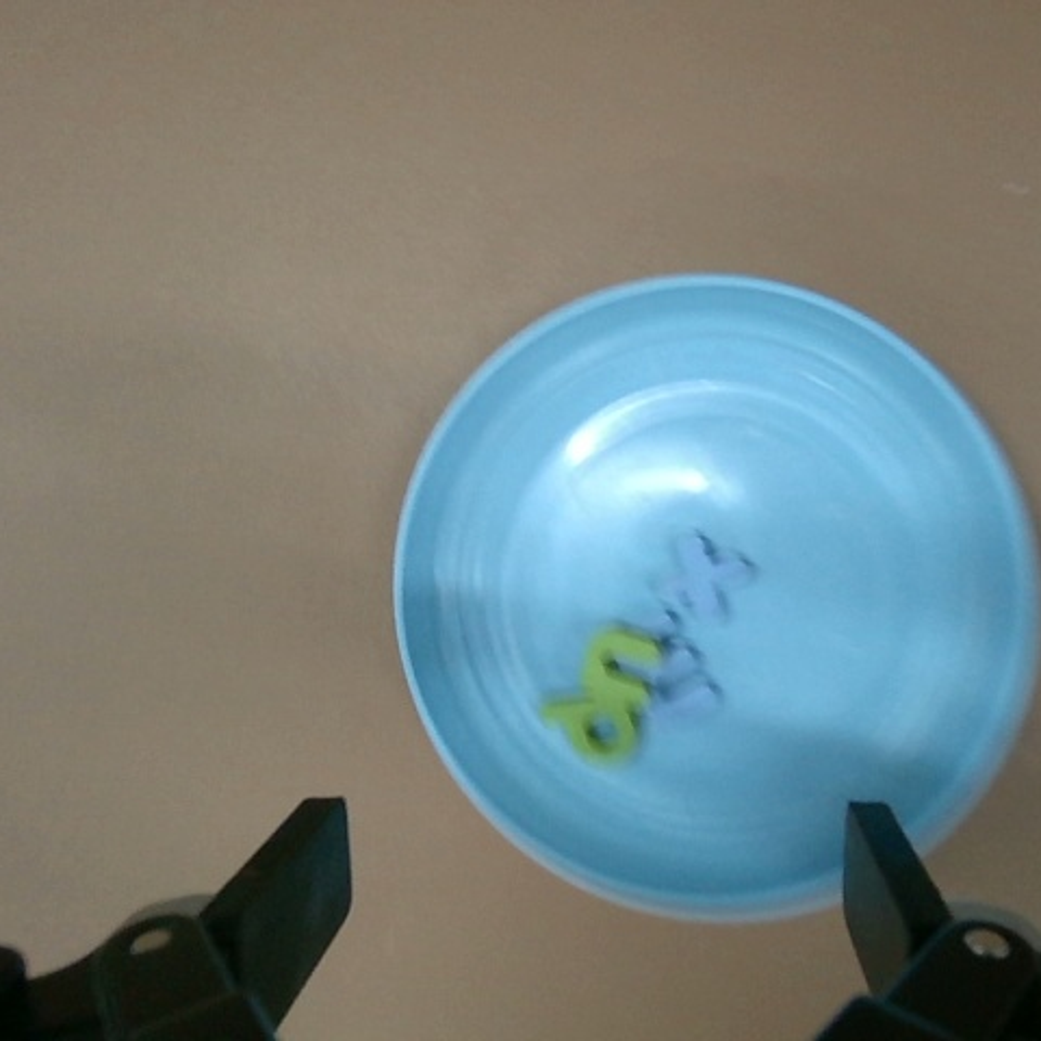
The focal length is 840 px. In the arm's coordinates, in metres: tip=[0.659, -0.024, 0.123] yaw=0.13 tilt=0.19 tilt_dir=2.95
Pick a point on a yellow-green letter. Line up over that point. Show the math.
Yellow-green letter: pixel (606, 697)
Spot straight below the gripper: (682, 703)
Error right in the image ≈ -0.025 m
Error up in the image ≈ 0.002 m
Image right, in the arm's axes = (cos(yaw), sin(yaw)) = (cos(0.13), sin(0.13)) = (0.992, 0.130)
Image up, in the arm's axes = (-sin(yaw), cos(yaw)) = (-0.130, 0.992)
Move = error right · image right + error up · image up = -0.025 · (0.992, 0.130) + 0.002 · (-0.130, 0.992) = (-0.025, -0.001) m
Goal = tip + move = (0.659, -0.024) + (-0.025, -0.001) = (0.634, -0.025) m
Length of the move = √((-0.025)² + (-0.001)²) = 0.025 m
Lined up before moving (within 0.02 m)? 0.025 ≥ 0.02, so no
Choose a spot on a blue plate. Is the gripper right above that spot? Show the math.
Blue plate: pixel (862, 432)
Spot straight below the gripper: (682, 703)
Error right in the image ≈ 0.060 m
Error up in the image ≈ 0.088 m
Image right, in the arm's axes = (cos(yaw), sin(yaw)) = (cos(0.13), sin(0.13)) = (0.992, 0.130)
Image up, in the arm's axes = (-sin(yaw), cos(yaw)) = (-0.130, 0.992)
Move = error right · image right + error up · image up = 0.060 · (0.992, 0.130) + 0.088 · (-0.130, 0.992) = (0.048, 0.095) m
Goal = tip + move = (0.659, -0.024) + (0.048, 0.095) = (0.707, 0.071) m
Length of the move = √(0.048² + 0.095²) = 0.106 m
Lined up (within 0.02 m)? 0.106 ≥ 0.02, so no
